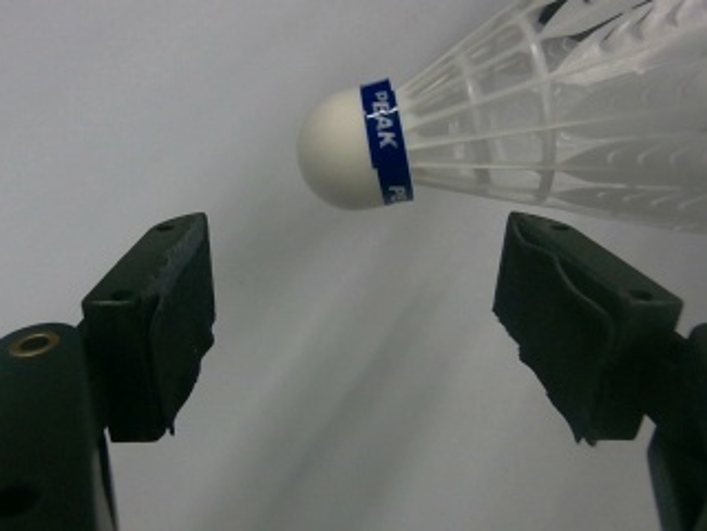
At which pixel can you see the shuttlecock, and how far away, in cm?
(562, 122), 8.7 cm

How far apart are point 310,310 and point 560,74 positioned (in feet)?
0.388

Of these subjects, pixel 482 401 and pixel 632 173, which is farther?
pixel 482 401

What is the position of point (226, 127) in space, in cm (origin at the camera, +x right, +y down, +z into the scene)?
(-5.7, -6.2, 21.1)

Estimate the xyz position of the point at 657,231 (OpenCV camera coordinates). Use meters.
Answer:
(0.125, -0.014, 0.205)

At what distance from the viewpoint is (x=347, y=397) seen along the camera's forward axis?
16.7 centimetres

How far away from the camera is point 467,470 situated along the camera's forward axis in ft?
0.528

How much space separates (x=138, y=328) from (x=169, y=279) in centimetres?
1.2

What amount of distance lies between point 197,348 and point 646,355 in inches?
3.03

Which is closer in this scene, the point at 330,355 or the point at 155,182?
the point at 330,355

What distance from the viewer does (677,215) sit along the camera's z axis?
0.303 feet

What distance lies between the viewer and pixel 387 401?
0.551ft

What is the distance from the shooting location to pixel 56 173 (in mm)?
195

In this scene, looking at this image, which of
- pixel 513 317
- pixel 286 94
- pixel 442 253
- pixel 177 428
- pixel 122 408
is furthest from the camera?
pixel 286 94

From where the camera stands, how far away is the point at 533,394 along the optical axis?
0.173 meters

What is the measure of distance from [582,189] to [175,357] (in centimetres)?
8.1

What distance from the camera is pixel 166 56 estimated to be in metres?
0.225

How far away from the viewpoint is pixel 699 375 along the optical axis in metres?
0.069
